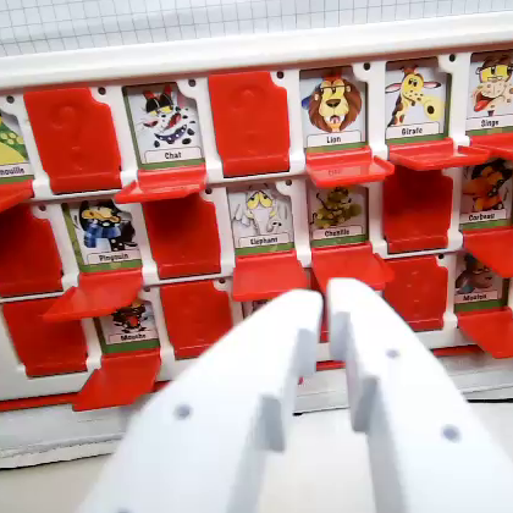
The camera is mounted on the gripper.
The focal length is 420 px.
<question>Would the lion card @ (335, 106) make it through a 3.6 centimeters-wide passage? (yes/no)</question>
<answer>Yes</answer>
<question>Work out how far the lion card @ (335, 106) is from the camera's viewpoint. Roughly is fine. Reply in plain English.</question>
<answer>Along the camera's viewing axis, the lion card @ (335, 106) is 6 inches out.</answer>
